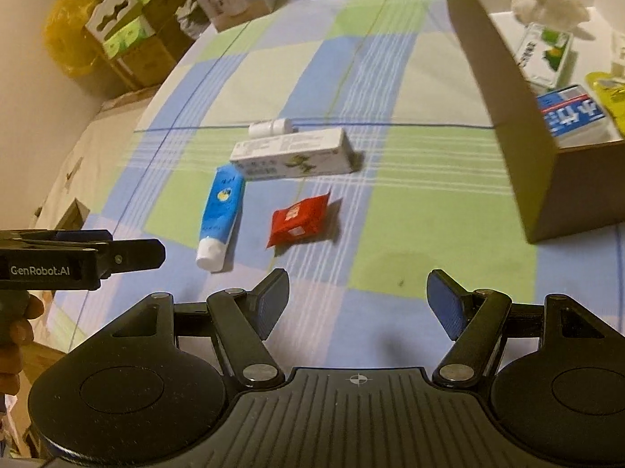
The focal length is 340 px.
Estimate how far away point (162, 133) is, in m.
0.47
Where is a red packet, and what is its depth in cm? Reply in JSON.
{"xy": [302, 220], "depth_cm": 27.2}
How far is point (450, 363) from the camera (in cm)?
6.1
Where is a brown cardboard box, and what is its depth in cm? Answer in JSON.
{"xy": [574, 190], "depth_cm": 16.8}
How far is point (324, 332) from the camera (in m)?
0.24
